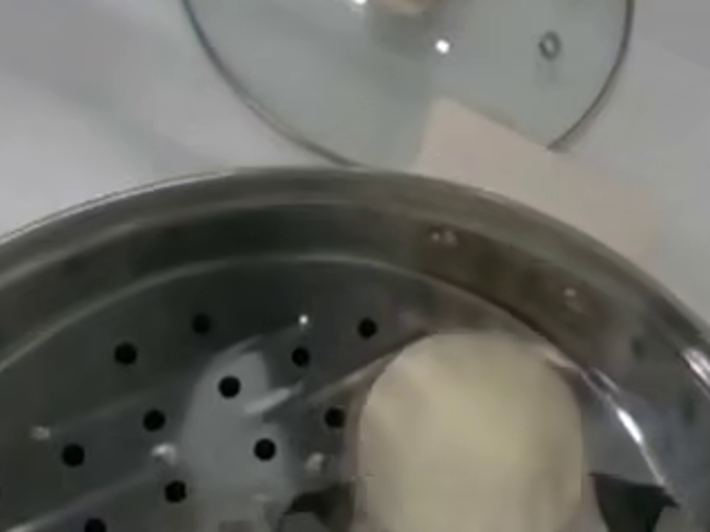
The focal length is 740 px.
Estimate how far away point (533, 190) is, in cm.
44.4
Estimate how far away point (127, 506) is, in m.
0.23
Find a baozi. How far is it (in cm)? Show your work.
Position in the image: (466, 446)
Edge pixels: (357, 447), (584, 447)
Apparent size = 584 - 357 = 227 px
Physical size ≈ 7.5 cm
Depth = focal length × physical size / apparent size = 740 × 7.5 / 227 = 24.4 cm
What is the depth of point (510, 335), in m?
0.26
